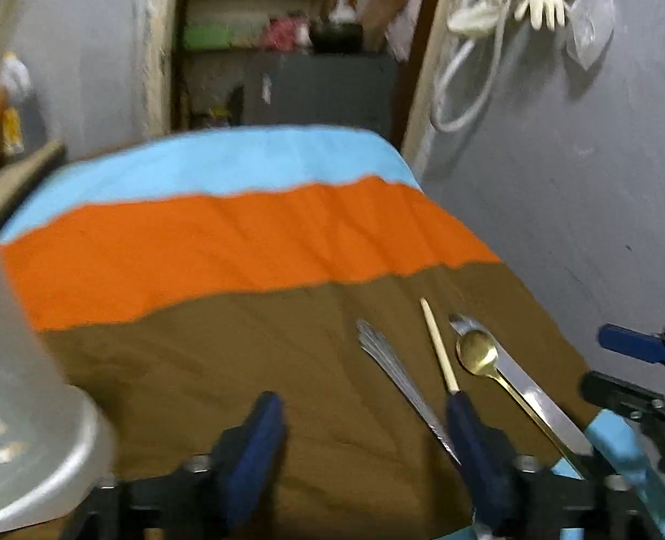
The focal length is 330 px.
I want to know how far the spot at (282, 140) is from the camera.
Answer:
16.1 inches
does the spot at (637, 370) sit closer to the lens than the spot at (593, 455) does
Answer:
nope
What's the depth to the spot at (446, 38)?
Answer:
28.0 inches
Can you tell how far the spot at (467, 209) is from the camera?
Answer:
37.1 inches
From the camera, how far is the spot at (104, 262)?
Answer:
8.4 inches
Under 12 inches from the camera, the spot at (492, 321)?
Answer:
yep
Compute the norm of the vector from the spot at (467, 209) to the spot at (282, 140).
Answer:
28.1 inches
